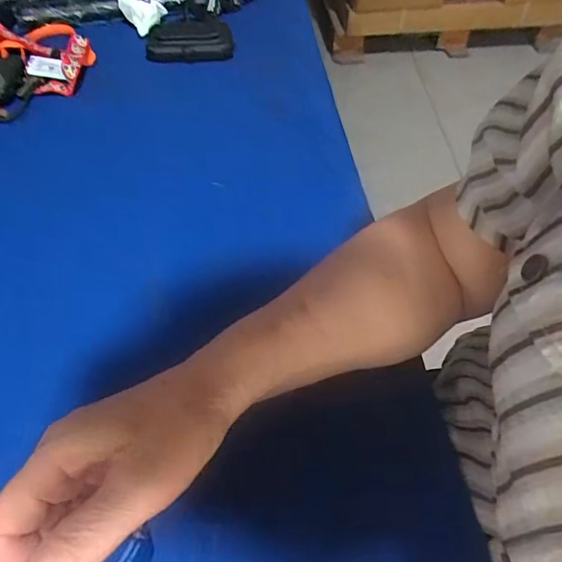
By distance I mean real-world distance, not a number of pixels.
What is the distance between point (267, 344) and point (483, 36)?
2.50 m

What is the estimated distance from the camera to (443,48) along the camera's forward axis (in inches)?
89.30

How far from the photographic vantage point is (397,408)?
393 millimetres

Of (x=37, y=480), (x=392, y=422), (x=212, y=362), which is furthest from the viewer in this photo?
(x=392, y=422)

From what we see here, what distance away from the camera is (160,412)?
8.83 inches

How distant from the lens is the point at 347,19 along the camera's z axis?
6.849 ft

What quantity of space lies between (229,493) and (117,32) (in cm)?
63.3

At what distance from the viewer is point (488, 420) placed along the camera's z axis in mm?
326

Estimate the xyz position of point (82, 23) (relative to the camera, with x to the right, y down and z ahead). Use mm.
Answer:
(-281, -364, 673)

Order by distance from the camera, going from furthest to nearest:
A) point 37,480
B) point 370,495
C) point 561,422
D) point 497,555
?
point 370,495
point 497,555
point 37,480
point 561,422

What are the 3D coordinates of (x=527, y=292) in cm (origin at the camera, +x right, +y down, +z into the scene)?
(10.4, 0.5, 20.6)

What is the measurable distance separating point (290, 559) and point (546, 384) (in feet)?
0.63

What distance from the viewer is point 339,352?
1.024 feet

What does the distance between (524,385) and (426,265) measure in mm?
137

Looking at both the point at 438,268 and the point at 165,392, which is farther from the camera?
the point at 438,268

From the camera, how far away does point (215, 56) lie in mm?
638

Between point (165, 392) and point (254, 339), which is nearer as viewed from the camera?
point (165, 392)

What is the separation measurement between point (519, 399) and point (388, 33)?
7.621 ft

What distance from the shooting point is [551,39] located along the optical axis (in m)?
2.38

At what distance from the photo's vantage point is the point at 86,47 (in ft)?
1.91

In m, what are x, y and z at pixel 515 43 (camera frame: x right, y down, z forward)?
(1.175, -1.187, 2.430)

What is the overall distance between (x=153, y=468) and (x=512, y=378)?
0.16 m

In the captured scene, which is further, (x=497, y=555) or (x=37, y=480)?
(x=497, y=555)
